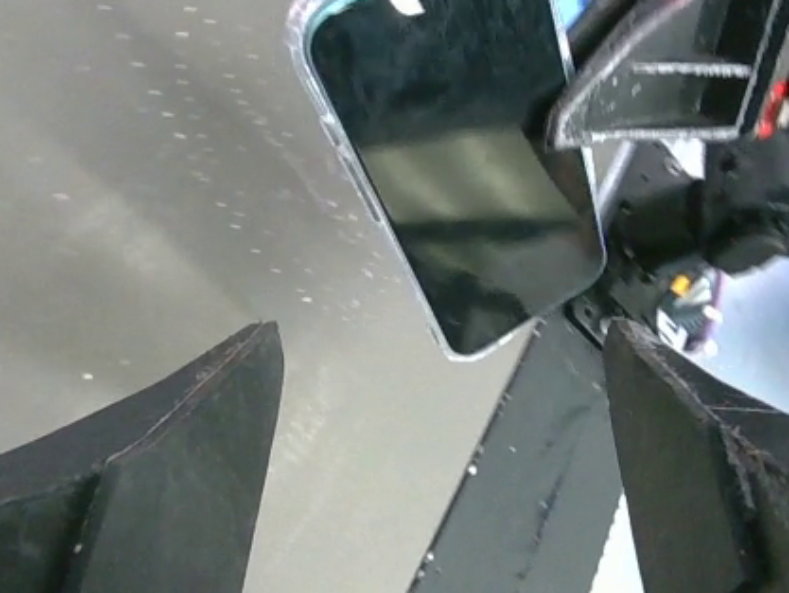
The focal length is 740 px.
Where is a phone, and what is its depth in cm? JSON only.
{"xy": [455, 131], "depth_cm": 22.2}
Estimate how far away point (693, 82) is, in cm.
25.8
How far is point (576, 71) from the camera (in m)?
0.23
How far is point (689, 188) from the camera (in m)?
0.50
